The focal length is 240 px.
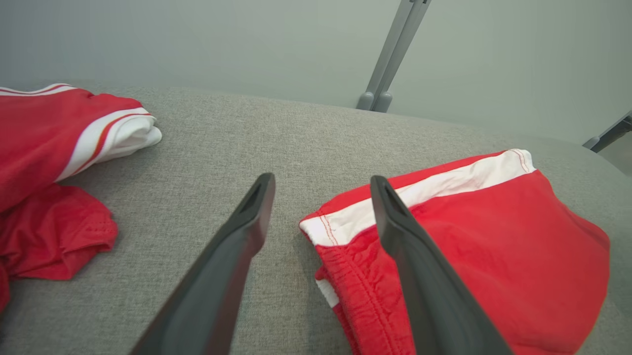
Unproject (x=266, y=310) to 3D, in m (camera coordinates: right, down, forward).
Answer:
(-0.030, 0.086, 0.145)

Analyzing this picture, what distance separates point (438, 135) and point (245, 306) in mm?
315

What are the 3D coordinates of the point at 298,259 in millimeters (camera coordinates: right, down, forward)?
(-12, 63, 169)

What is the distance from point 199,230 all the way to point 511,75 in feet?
2.809

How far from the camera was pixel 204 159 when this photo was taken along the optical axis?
0.692ft

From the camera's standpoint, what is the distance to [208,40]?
20.03 inches

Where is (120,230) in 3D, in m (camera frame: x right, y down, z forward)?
(-0.131, 0.040, 0.157)

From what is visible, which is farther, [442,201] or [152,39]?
[152,39]

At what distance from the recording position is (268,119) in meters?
0.276

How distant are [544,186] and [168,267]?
0.370m

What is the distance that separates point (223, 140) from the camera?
233mm

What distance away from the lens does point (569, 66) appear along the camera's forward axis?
64.9 cm

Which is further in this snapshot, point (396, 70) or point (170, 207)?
point (396, 70)

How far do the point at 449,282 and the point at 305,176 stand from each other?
168 millimetres

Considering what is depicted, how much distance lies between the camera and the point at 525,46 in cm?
59.6

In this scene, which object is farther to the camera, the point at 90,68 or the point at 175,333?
the point at 90,68

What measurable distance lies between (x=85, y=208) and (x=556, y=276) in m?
0.343

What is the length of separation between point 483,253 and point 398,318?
96 millimetres

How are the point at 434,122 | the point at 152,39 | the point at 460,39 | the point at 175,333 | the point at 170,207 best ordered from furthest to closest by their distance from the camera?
the point at 460,39 > the point at 152,39 > the point at 434,122 > the point at 170,207 > the point at 175,333

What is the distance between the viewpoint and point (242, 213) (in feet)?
0.268

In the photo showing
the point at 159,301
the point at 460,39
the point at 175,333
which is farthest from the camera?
the point at 460,39

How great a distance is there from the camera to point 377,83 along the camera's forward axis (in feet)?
2.059

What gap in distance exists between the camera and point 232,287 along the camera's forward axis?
0.065 m
